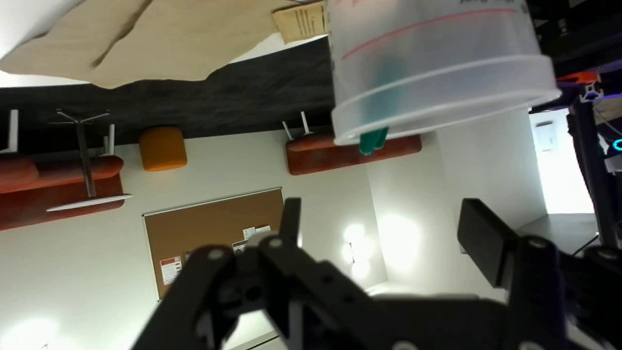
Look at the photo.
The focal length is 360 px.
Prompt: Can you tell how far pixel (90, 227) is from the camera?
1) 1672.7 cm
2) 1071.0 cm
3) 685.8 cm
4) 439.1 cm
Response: 4)

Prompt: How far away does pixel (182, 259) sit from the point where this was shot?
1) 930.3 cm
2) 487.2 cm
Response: 2)

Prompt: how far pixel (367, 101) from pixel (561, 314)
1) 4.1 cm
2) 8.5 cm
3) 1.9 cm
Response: 2)

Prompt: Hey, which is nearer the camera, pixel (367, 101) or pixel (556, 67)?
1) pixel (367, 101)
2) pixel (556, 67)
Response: 1)

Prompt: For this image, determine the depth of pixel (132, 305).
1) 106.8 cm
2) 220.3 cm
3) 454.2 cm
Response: 3)

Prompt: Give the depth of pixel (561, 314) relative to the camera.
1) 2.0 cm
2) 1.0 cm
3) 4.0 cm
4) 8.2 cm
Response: 4)

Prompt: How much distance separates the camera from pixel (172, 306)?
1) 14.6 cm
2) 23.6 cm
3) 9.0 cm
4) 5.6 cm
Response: 3)

